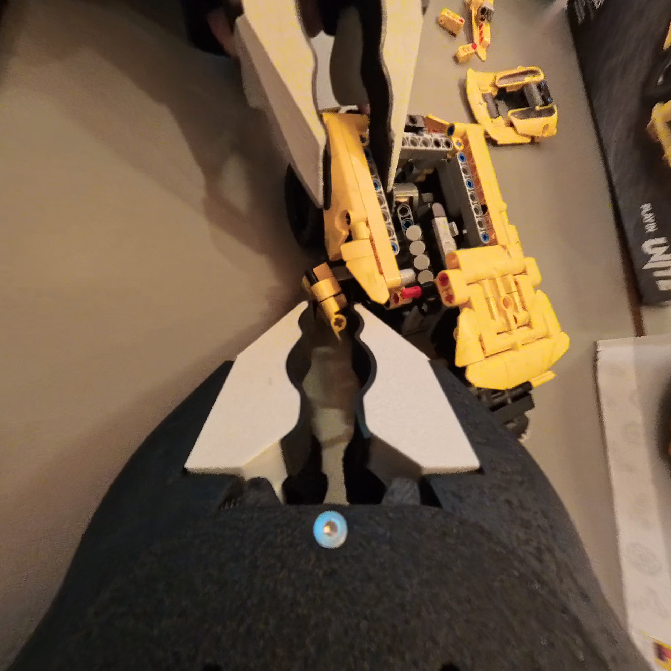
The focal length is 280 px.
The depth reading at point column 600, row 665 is 0.037 metres.
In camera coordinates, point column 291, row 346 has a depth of 0.101 metres.
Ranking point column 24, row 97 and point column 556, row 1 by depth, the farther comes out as point column 556, row 1.
